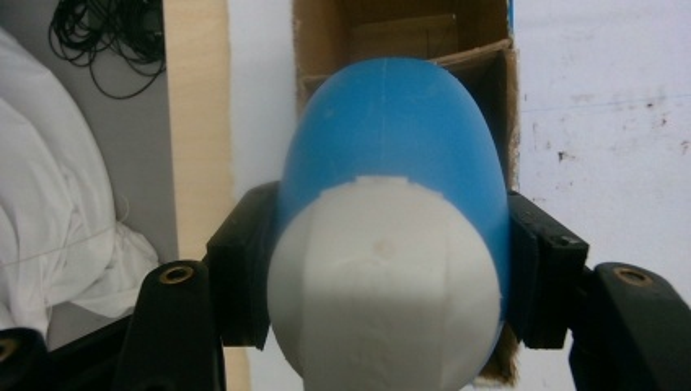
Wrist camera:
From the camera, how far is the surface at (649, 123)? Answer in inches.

11 inches

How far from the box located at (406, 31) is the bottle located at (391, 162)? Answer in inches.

11 inches

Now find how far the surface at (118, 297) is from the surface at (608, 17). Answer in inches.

54 inches

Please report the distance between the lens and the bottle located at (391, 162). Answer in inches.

3 inches

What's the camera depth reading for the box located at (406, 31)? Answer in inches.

13 inches

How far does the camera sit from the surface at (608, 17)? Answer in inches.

11 inches

